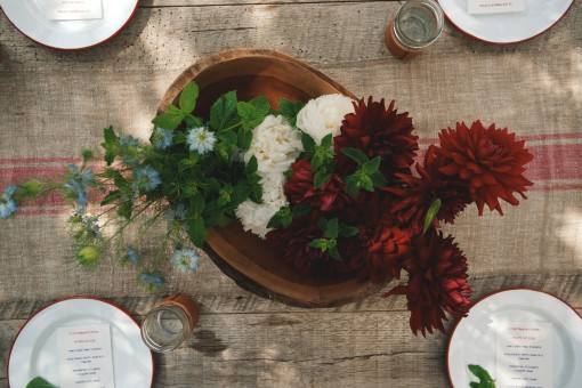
**Question:** Is the dark red dahlia bloom at column 435, row 282 or the wooden bowl at column 233, row 239 the nearer one? Answer in JSON.
**Answer:** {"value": "dark red dahlia bloom"}

**Question:** Do you think the clear glass tumbler at column 169, row 323 or the green leaf at column 224, row 112 is closer to the camera? Answer in JSON.
**Answer:** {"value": "green leaf"}

**Question:** Guess how far the spot at pixel column 534, row 210 is from the lens. Measure in m. Answer in JSON.
**Answer:** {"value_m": 1.3}

**Question:** Using depth, how far is the dark red dahlia bloom at column 435, row 282 from the clear glass tumbler at column 169, row 323, in m? Answer in JSON.
**Answer:** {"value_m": 0.6}

**Question:** How far is the spot at pixel column 74, row 35 from me, looking through this camera, in m? Answer in JSON.
**Answer:** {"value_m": 1.3}

